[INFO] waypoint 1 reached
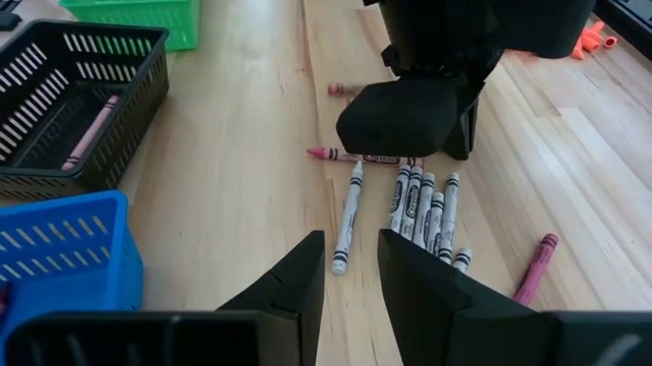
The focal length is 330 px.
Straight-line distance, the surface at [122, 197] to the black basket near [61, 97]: 19 centimetres.
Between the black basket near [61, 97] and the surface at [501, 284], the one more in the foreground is the surface at [501, 284].
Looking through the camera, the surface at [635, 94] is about 33 centimetres away.
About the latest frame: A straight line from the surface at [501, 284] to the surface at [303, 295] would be 19 centimetres long.
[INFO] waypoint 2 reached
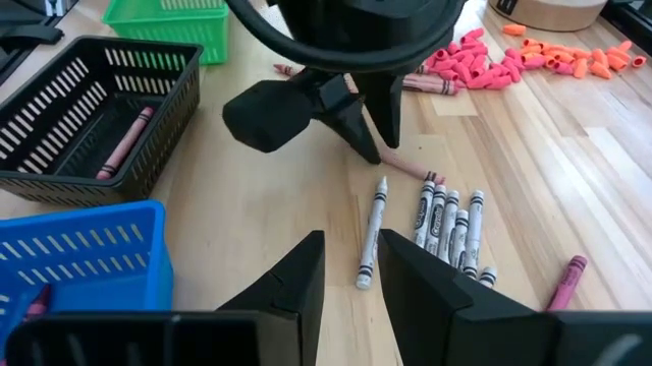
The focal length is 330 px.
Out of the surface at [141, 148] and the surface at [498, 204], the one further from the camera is the surface at [498, 204].
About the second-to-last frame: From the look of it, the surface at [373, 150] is 19 centimetres from the camera.
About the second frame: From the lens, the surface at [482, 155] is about 29 centimetres away.
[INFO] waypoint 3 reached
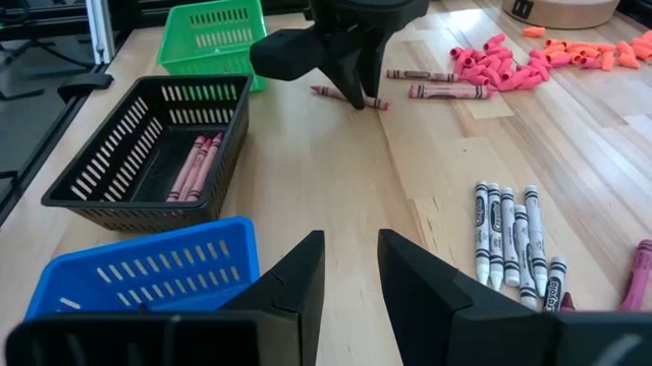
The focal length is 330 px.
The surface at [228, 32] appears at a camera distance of 45 centimetres.
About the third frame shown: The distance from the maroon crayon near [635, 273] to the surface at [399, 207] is 15 centimetres.
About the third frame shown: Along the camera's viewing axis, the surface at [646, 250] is 22 centimetres out.
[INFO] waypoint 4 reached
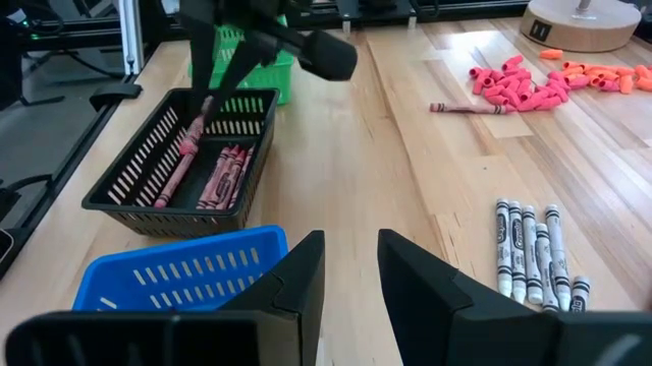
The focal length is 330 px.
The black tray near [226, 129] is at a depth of 34 centimetres.
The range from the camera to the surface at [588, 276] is 23 centimetres.
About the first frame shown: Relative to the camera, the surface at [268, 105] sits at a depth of 30 centimetres.
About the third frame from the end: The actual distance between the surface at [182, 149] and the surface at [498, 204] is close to 26 centimetres.
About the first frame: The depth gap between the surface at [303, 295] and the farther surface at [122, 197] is 10 centimetres.
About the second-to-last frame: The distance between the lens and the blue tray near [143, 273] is 20 centimetres.
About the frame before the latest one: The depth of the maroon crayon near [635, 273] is 21 centimetres.
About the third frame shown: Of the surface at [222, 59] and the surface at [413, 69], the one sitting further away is the surface at [413, 69].
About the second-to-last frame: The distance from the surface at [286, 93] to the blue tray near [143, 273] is 25 centimetres.
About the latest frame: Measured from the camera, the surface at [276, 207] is 28 centimetres away.
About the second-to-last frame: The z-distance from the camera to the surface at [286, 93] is 38 centimetres.
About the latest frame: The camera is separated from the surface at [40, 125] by 167 centimetres.
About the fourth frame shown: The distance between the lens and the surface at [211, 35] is 23 centimetres.
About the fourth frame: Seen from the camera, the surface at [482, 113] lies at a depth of 36 centimetres.
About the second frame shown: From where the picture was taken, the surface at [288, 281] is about 7 centimetres away.
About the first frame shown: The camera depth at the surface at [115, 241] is 15 centimetres.
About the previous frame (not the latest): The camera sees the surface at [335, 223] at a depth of 25 centimetres.
